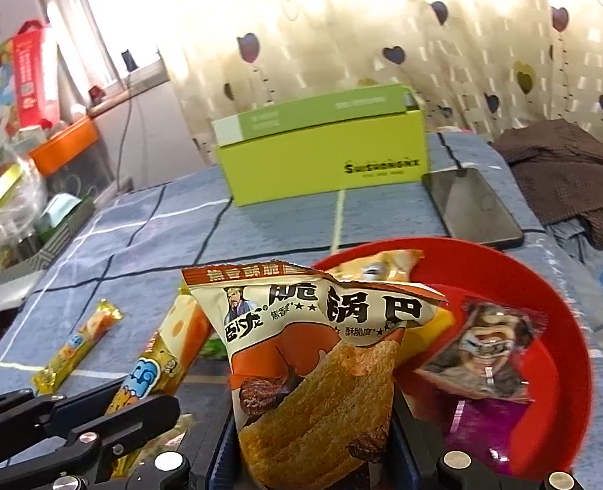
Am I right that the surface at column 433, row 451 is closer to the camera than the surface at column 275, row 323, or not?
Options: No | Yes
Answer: Yes
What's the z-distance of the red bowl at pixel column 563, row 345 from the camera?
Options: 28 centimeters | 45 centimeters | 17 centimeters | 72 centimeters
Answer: 17 centimeters
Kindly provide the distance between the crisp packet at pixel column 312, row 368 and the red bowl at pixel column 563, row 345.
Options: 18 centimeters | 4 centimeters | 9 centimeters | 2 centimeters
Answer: 18 centimeters
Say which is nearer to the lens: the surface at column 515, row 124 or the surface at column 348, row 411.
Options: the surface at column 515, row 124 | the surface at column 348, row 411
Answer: the surface at column 348, row 411
